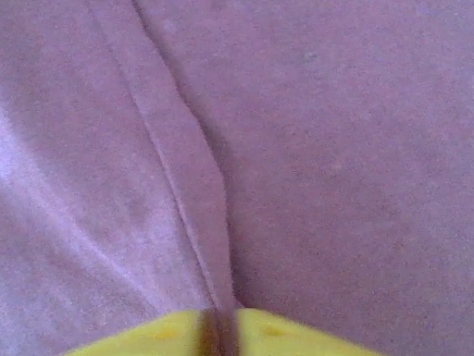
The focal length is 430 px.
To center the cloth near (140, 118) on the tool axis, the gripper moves 19 mm to the left and 39 mm up.
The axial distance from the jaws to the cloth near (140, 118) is 29 mm.
